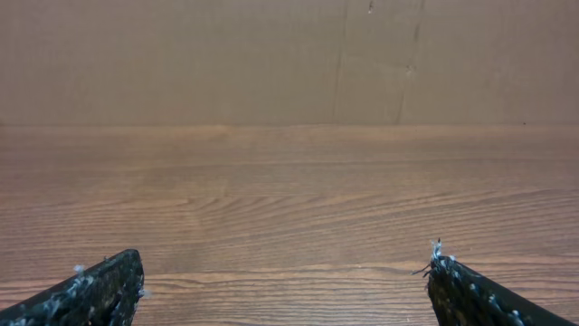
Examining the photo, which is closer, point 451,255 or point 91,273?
point 91,273

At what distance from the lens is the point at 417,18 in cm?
54.9

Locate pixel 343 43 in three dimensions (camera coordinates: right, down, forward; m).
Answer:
(0.100, -0.230, 0.559)

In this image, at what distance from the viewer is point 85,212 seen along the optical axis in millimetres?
364

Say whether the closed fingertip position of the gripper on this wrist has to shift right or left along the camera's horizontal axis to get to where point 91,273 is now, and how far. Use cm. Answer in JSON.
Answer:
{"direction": "left", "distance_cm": 4.9}

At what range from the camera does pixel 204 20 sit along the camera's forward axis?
1.702ft

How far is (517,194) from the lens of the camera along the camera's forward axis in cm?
42.6

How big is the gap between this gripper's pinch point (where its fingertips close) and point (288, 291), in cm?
20.2

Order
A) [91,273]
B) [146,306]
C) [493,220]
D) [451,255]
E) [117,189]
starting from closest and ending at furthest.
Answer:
1. [91,273]
2. [146,306]
3. [451,255]
4. [493,220]
5. [117,189]

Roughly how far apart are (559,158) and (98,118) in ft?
2.877

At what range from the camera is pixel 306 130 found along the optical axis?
599 millimetres

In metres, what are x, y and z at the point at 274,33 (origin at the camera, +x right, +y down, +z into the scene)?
(-0.030, -0.239, 0.541)

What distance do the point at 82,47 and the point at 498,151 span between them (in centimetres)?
78.4

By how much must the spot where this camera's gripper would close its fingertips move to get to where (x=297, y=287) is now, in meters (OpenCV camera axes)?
(0.007, 0.085, 0.186)

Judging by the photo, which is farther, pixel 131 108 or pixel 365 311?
pixel 131 108

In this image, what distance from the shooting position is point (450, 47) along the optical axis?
0.580 meters

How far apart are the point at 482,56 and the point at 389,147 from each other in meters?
0.285

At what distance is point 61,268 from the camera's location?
291 mm

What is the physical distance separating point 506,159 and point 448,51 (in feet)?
0.780

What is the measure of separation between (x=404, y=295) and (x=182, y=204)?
0.281 metres

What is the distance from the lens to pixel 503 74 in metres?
0.615

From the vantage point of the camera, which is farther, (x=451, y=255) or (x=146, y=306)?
(x=451, y=255)

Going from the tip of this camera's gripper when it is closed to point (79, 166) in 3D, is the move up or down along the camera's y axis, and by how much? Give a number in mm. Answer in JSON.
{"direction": "up", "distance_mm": 30}

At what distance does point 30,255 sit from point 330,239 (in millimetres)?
319

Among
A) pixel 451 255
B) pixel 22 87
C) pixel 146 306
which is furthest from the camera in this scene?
pixel 22 87

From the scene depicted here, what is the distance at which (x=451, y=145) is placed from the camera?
1.838 ft

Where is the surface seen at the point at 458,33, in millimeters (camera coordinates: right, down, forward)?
(327, -254, 568)
